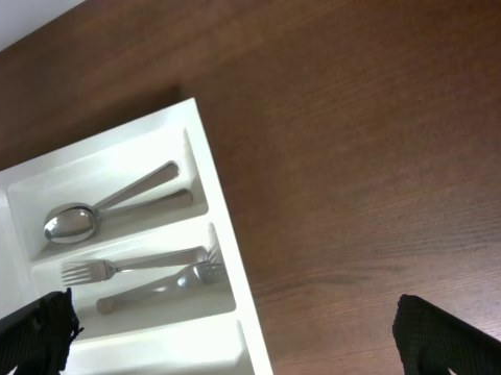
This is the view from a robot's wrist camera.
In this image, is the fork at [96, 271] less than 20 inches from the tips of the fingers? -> Yep.
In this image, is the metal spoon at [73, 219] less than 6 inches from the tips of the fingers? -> Nope.
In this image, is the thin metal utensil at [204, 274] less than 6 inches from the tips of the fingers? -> Nope.
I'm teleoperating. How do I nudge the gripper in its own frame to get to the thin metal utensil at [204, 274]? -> 1.3 inches left / 7.3 inches down / 9.6 inches forward.
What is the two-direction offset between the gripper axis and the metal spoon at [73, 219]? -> 7.8 inches left / 5.5 inches down.
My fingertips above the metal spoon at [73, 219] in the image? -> Nope.
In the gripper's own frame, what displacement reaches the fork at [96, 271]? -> 6.8 inches left / 8.0 inches down / 10.6 inches forward.
